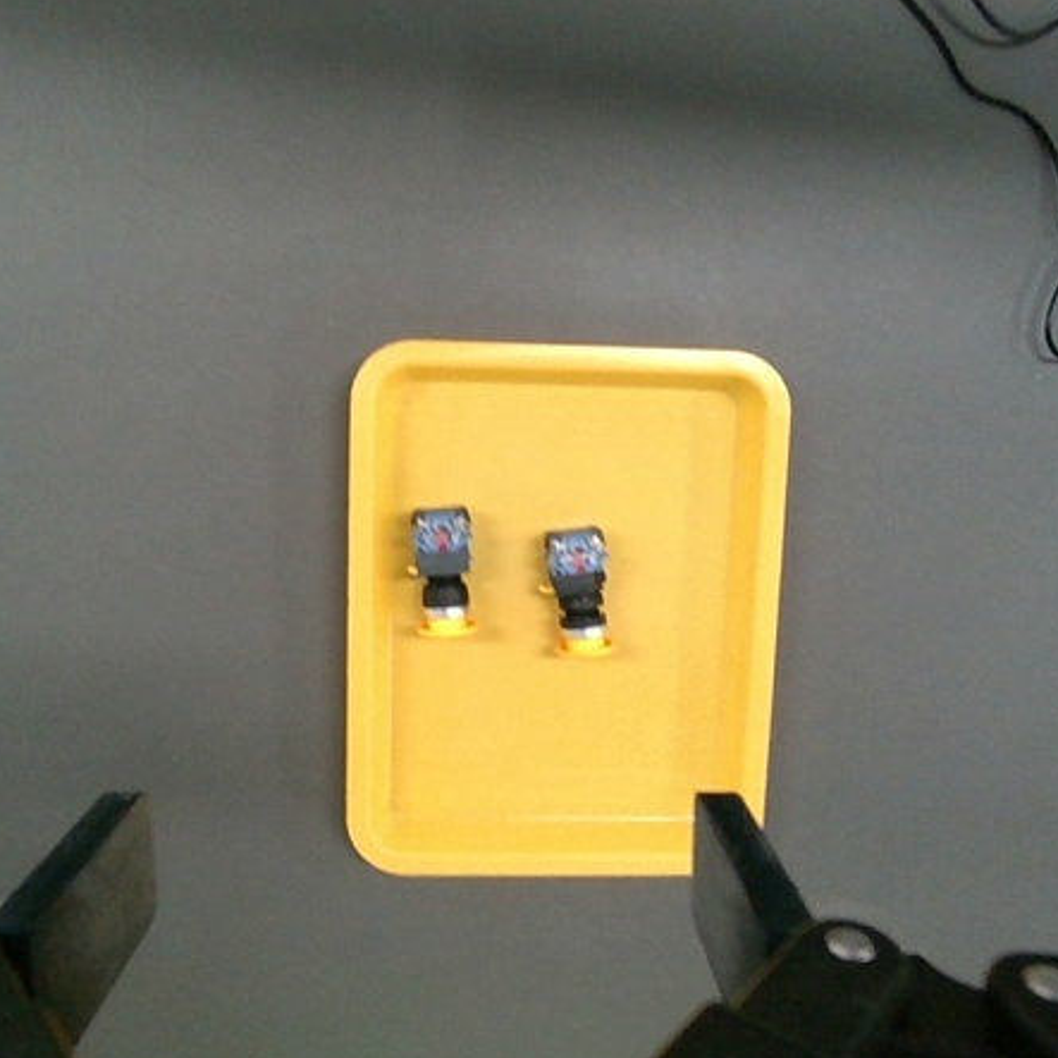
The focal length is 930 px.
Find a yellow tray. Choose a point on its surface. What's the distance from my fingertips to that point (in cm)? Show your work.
Where the fingertips would meet: pixel (404, 836), depth ~ 16.4 cm
Yellow tray: pixel (502, 758), depth ~ 60.4 cm
Ahead = object depth - fingertip depth = 60.4 - 16.4 = 44.0 cm
Right of the fingertips ~ 3.5 cm
Down from the fingertips ~ 10.9 cm
Straight-line distance = sqrt(ahead**2 + right**2 + down**2) = sqrt(44.0**2 + 3.5**2 + 10.9**2) = 45.5 cm
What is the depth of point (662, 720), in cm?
60.4
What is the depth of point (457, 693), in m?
0.597
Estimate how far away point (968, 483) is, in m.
0.595
